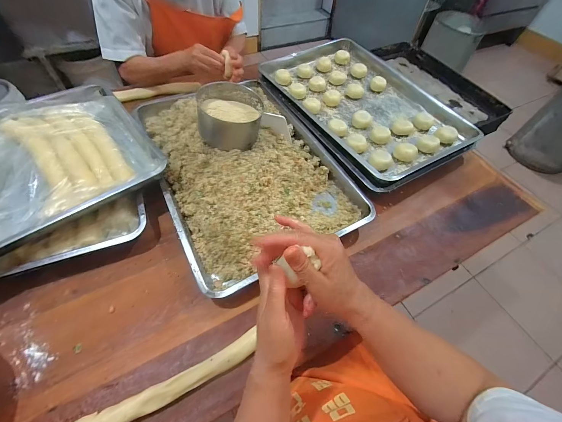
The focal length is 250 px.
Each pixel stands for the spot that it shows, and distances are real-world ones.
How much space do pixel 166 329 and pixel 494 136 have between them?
259.5 centimetres

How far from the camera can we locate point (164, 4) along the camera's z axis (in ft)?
2.420

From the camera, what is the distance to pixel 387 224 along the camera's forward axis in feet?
1.953

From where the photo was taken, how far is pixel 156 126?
680 millimetres

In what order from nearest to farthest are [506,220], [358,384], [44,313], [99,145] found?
[358,384] → [44,313] → [99,145] → [506,220]

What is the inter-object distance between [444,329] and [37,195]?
5.680 ft

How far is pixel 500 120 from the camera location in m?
1.043

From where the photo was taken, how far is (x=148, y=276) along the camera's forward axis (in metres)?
0.502

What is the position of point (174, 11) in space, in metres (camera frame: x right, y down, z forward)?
(-0.316, -0.594, 0.758)

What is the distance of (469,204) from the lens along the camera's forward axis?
65.0 cm

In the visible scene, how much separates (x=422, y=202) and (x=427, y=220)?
0.183 ft

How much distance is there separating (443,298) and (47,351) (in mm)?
1603

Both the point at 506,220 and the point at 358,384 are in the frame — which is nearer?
the point at 358,384

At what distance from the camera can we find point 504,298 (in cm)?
112.5

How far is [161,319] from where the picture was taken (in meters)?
0.478

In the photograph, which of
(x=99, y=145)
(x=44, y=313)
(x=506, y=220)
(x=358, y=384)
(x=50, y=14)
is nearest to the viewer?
(x=358, y=384)

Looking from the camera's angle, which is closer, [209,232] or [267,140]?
[209,232]

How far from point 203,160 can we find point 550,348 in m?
1.470

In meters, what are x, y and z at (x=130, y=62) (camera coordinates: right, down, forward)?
(-0.431, -0.423, 0.728)

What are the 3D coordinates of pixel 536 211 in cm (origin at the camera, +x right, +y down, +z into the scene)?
(64.6, 0.2, 64.3)

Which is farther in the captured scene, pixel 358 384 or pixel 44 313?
pixel 44 313

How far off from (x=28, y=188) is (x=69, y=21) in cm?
126.8

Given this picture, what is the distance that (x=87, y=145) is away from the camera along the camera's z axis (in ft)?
1.864
